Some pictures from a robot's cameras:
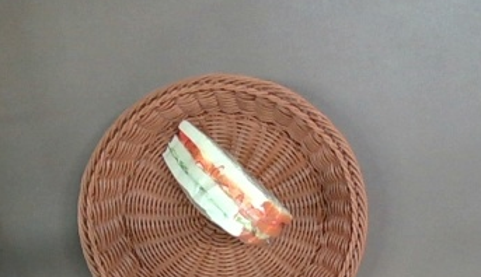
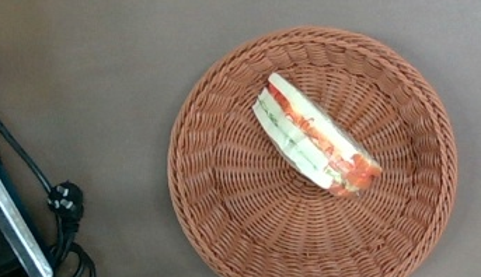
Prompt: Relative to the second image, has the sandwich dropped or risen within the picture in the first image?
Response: Dropped

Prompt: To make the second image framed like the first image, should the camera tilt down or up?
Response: Up

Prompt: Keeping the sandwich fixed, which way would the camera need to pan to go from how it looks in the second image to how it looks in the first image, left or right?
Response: Right

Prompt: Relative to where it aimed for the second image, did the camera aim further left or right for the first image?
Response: Right

